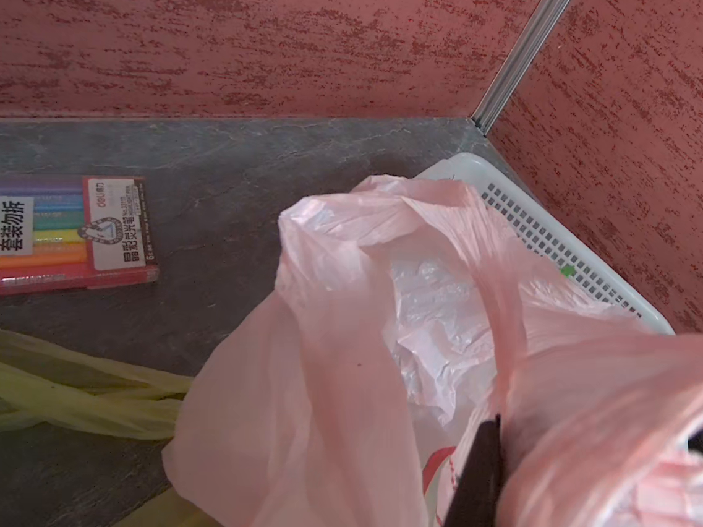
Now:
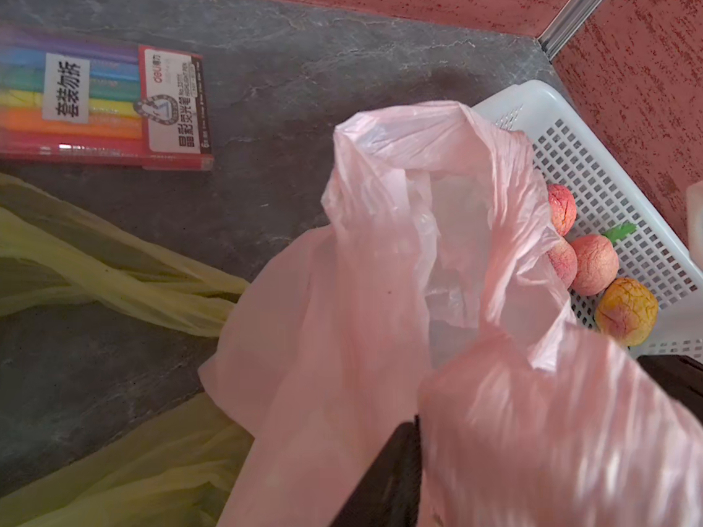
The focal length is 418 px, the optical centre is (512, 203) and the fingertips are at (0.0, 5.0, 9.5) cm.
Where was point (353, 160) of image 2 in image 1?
[302, 241]
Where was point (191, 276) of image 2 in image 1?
[140, 382]
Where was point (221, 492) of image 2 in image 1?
out of view
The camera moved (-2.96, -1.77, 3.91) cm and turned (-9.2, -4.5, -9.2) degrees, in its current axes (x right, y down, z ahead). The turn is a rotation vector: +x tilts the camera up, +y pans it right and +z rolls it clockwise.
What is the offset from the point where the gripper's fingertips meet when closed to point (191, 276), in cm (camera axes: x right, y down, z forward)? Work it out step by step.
In image 1: (140, 382)
Lens distortion: small, but non-square pixels can throw off triangulation
Depth ~ 26.1 cm
Right of the camera ~ -20.1 cm
Down from the camera ~ 4.3 cm
Offset = (right, down, depth) - fingertips = (-20.1, 4.3, 26.1) - (0.0, 5.0, 9.5) = (-20.1, -0.7, 16.6) cm
Between the fingers? no
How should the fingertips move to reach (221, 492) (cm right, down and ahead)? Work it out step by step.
In image 1: out of view, so can't triangulate
Depth ~ 22.2 cm
Right of the camera ~ -15.5 cm
Down from the camera ~ 14.4 cm
Offset = (right, down, depth) - fingertips = (-15.5, 14.4, 22.2) - (0.0, 5.0, 9.5) = (-15.5, 9.4, 12.7) cm
Between the fingers? no
